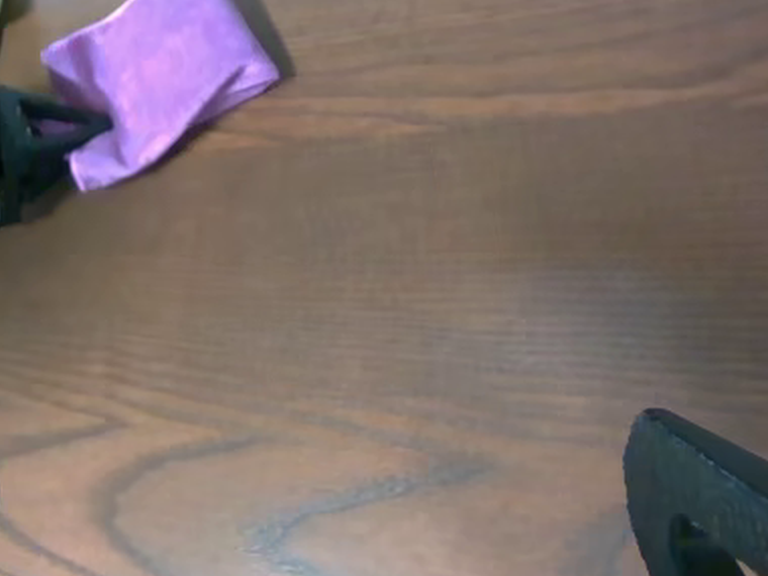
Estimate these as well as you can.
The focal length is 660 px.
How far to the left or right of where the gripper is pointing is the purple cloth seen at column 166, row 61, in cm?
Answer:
8.7 centimeters left.
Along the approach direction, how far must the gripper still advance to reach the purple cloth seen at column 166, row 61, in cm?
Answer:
Around 36.9 centimeters.
